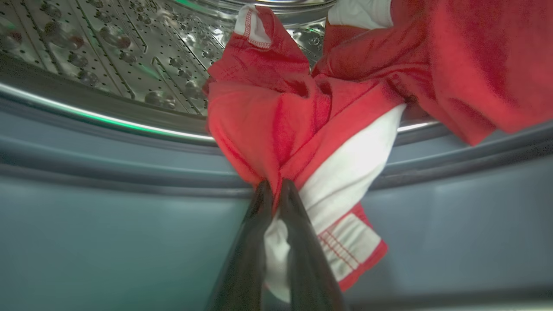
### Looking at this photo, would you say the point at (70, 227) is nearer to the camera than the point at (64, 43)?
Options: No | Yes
Yes

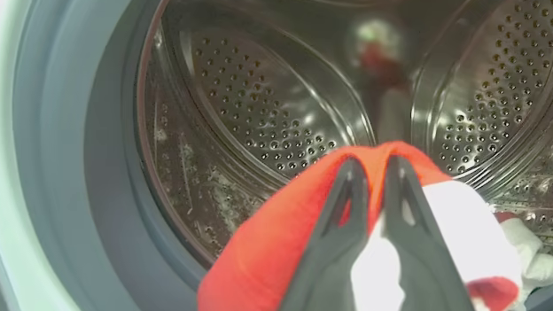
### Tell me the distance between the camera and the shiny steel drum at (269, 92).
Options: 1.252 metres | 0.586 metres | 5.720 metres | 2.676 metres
0.586 metres

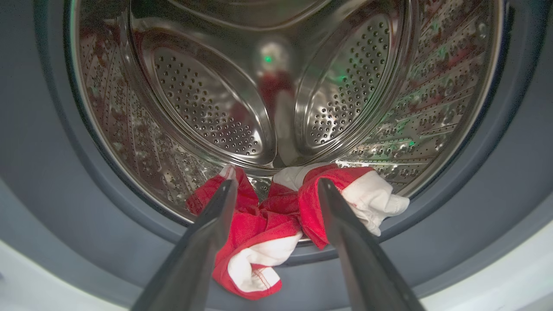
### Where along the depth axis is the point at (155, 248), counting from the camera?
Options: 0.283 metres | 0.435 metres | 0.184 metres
0.184 metres

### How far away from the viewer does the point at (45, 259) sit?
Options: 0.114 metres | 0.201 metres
0.114 metres

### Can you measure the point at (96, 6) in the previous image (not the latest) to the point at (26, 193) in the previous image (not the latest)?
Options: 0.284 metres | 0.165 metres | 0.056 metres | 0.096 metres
0.096 metres

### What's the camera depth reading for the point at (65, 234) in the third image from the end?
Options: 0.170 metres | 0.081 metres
0.081 metres

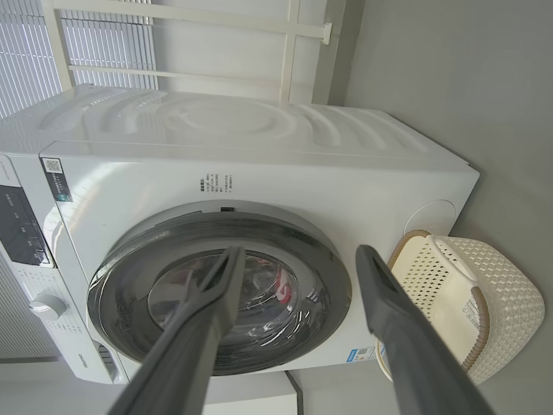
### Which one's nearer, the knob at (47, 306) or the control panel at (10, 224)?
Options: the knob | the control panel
the control panel

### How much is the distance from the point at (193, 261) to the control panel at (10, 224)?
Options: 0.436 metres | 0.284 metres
0.284 metres

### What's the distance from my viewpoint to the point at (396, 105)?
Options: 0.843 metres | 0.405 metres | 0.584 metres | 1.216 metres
0.843 metres

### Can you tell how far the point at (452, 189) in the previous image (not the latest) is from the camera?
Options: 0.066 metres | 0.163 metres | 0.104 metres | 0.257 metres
0.163 metres

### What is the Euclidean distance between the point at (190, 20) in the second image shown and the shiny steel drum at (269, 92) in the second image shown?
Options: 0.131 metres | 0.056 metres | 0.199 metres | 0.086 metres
0.131 metres

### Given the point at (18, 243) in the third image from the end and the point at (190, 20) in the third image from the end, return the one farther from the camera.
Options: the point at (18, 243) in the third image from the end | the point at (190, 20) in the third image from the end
the point at (190, 20) in the third image from the end

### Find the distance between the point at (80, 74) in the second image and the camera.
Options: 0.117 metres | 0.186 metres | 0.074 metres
0.186 metres

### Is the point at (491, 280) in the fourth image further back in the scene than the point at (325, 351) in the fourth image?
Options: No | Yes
No

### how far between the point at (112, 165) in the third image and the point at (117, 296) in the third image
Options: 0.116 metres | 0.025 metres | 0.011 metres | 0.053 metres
0.116 metres

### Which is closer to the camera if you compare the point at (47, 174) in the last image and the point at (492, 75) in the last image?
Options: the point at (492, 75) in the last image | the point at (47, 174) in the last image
the point at (47, 174) in the last image

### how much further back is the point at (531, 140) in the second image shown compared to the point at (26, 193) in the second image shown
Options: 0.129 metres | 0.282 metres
0.282 metres

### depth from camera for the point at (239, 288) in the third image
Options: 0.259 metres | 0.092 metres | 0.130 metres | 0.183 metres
0.183 metres

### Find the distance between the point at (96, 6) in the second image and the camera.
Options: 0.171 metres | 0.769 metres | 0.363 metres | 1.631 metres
0.171 metres

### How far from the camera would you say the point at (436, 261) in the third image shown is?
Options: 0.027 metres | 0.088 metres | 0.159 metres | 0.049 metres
0.159 metres

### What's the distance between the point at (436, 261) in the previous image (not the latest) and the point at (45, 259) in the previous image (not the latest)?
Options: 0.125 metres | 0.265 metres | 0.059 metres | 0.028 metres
0.265 metres

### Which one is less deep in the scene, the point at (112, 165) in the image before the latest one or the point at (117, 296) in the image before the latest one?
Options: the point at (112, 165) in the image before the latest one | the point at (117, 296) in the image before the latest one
the point at (117, 296) in the image before the latest one

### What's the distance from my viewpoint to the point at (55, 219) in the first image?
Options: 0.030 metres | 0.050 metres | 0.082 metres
0.082 metres

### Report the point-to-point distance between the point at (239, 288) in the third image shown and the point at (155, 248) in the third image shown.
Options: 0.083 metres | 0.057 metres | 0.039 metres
0.083 metres

